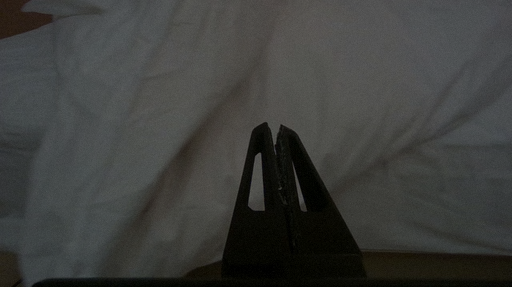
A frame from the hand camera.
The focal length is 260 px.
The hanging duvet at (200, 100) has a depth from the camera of 220 millimeters.
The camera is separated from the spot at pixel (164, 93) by 209 millimeters.
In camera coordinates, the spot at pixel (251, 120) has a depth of 310 millimeters.
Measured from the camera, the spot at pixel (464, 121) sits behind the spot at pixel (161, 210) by 44 millimeters.
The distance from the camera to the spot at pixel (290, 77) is 320 millimeters.
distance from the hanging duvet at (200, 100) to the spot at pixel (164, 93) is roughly 29 millimeters
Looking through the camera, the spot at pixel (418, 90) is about 304 millimeters away.
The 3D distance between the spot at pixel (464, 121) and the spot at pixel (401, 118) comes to 106 millimeters.
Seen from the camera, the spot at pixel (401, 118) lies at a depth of 298 millimeters.
